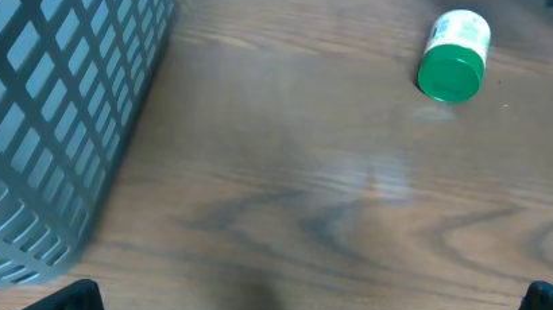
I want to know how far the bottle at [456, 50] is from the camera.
Somewhere near 450 millimetres.
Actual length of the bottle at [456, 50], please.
Probably 103 millimetres.
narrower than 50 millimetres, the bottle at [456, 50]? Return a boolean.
False
